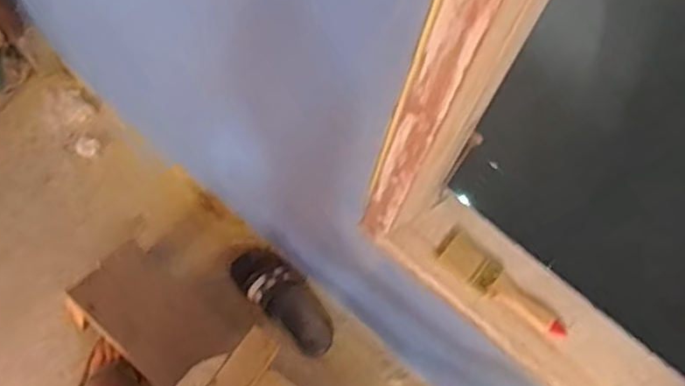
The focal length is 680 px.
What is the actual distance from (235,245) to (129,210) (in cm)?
22.8

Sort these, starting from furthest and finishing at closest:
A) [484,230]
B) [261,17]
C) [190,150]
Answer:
[190,150] → [261,17] → [484,230]

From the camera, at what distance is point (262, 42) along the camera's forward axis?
108.9 centimetres

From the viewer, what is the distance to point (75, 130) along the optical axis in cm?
142.0

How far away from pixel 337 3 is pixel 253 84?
0.616 ft

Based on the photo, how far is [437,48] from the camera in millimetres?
514

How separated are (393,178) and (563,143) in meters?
1.050

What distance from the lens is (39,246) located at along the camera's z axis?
1.346 meters

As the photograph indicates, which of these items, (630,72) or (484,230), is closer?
(484,230)

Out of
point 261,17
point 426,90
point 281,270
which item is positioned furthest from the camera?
point 281,270

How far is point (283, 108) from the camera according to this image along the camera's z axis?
1.110 meters

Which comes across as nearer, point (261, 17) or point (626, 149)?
point (261, 17)

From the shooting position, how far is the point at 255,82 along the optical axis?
43.78 inches

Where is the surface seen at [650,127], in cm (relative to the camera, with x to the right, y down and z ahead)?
(70.5, -15.0, 160.9)

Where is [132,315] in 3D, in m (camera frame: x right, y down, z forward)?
(-0.354, 0.206, 1.134)

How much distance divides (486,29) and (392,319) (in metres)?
0.774

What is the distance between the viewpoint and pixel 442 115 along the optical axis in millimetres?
580

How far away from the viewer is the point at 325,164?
1.125m

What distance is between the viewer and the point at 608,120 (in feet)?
5.328

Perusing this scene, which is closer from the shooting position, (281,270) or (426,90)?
(426,90)

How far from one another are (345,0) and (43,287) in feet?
2.656

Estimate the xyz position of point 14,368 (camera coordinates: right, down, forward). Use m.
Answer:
(-0.630, 0.337, 1.280)

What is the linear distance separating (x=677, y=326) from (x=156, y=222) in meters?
1.824
